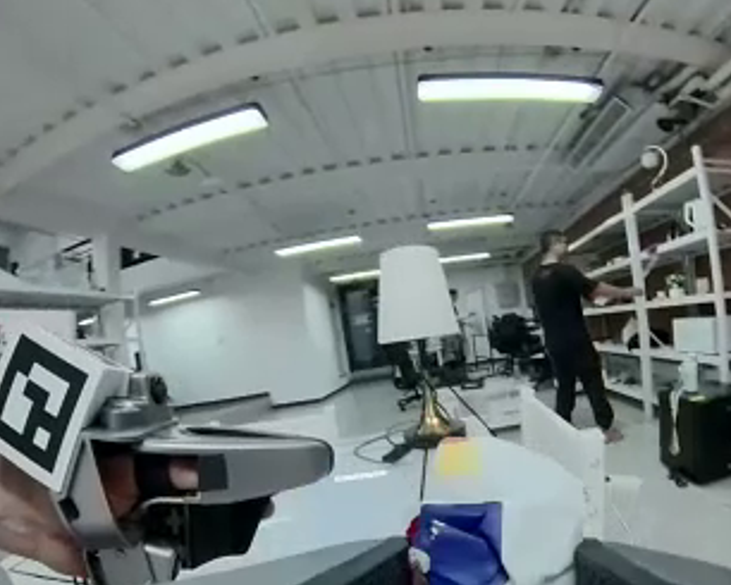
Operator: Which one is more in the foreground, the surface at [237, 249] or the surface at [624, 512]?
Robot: surface at [624, 512]
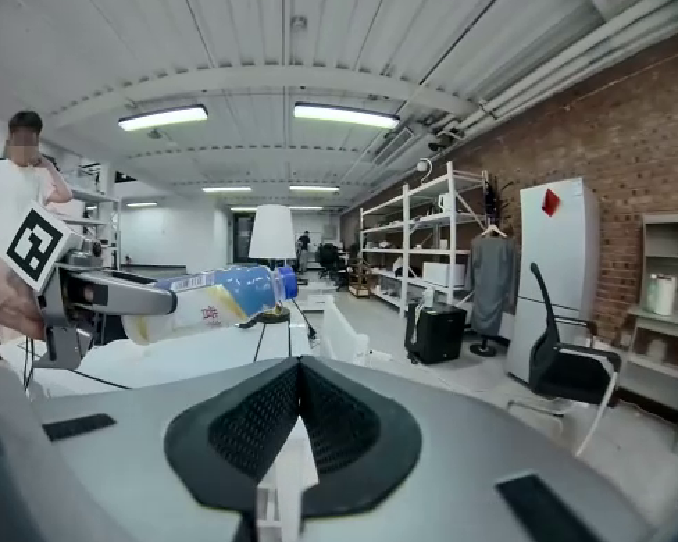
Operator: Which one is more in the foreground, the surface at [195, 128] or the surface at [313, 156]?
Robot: surface at [195, 128]
